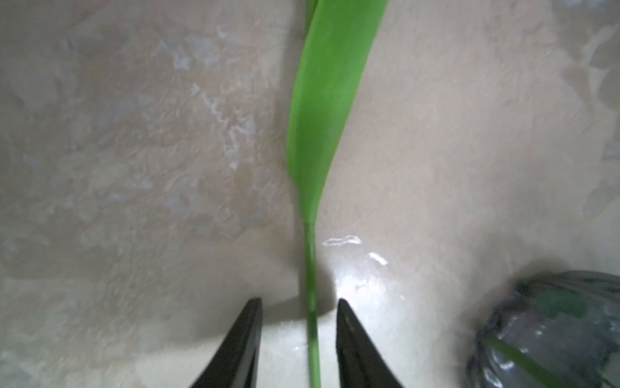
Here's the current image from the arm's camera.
Estimate the camera's range to the spot at pixel <230, 302>. Give it in cm.
=> 9.6 cm
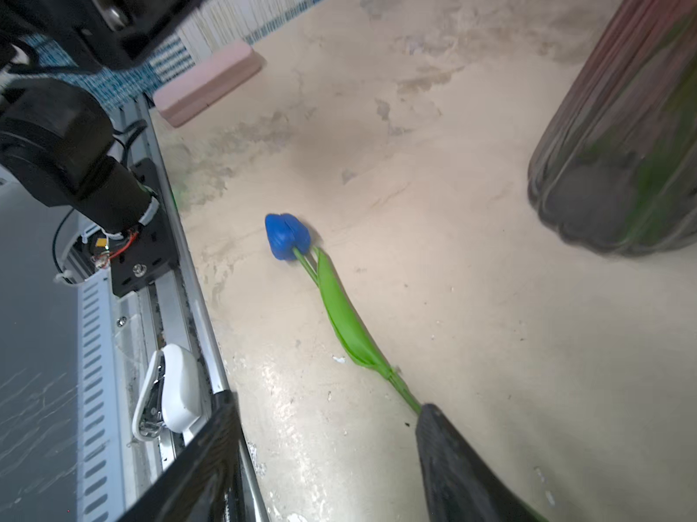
Estimate the camera's range to the spot at pixel <462, 39>. Give it in cm.
=> 35.2 cm
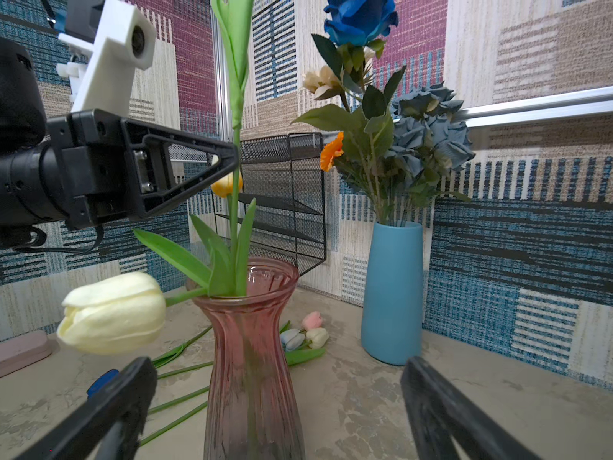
Estimate the camera's range to the spot at pixel <487, 74>. Give it in cm.
=> 46.8 cm
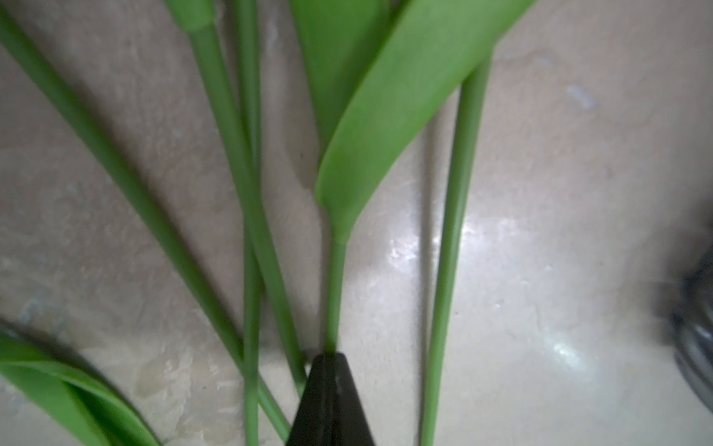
Estimate the camera's range to the spot at pixel <164, 113>. Give it in cm.
=> 6.0 cm
